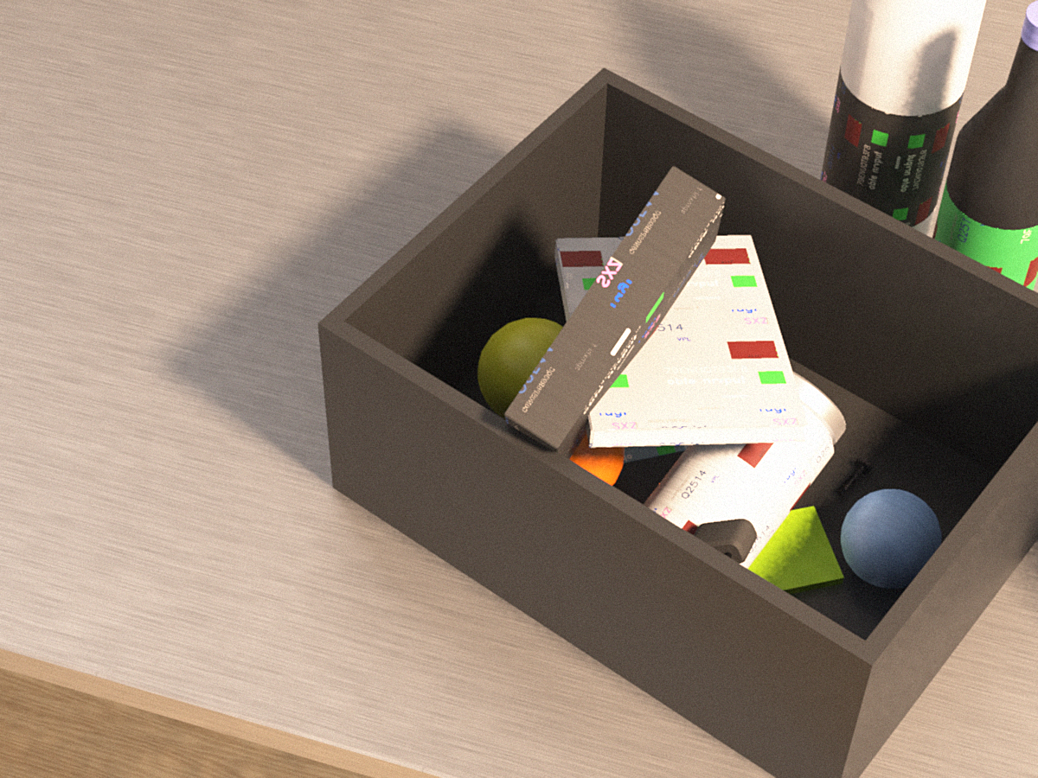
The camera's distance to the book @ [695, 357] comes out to 129 cm.
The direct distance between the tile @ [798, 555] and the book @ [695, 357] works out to 17 cm.
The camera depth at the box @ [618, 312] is 122 cm.
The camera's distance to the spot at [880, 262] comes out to 136 cm.
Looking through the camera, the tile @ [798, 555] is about 137 cm away.
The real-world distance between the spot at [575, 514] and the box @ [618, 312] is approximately 12 cm.
